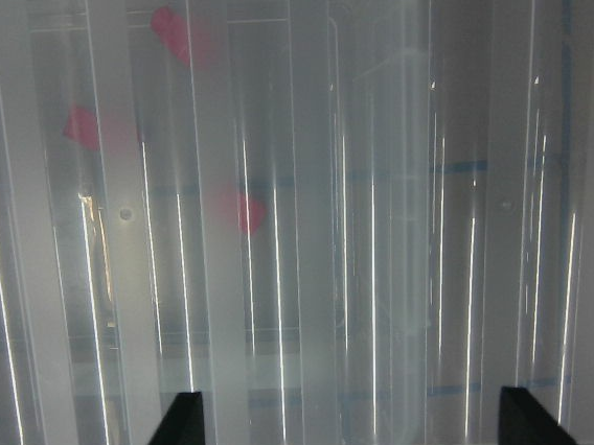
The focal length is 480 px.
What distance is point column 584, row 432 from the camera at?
It's about 52.2 centimetres away.
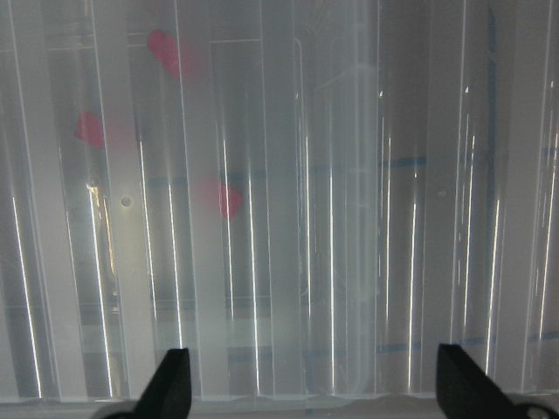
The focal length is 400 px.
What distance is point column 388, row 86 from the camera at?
It's about 47.2 centimetres away.
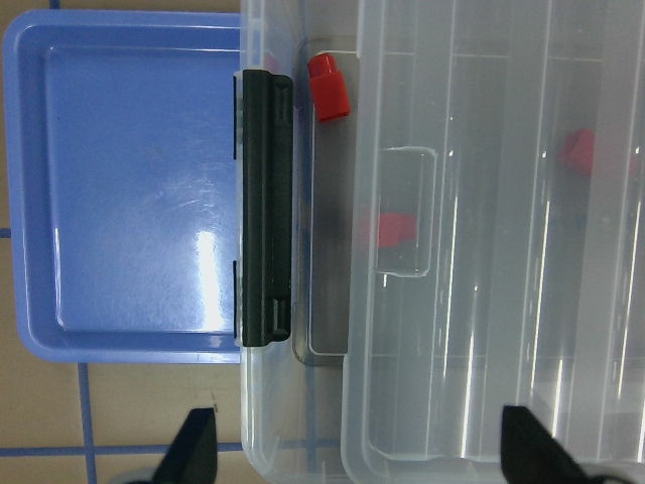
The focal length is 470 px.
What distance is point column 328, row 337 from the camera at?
It's about 48.7 centimetres away.
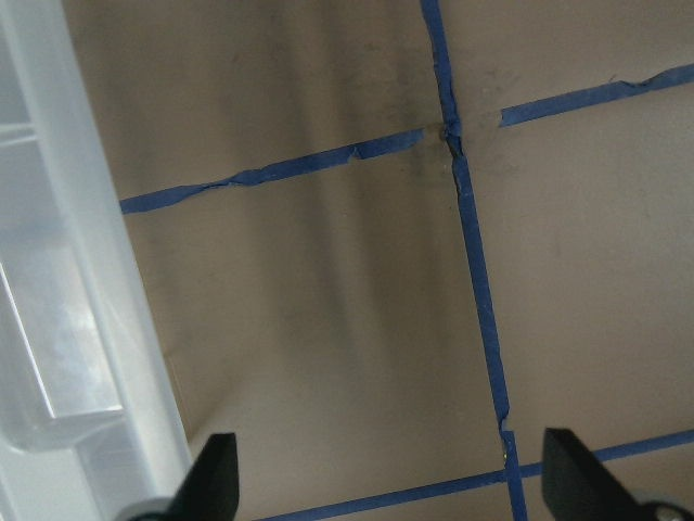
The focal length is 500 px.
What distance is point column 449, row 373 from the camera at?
It's about 33.2 centimetres away.
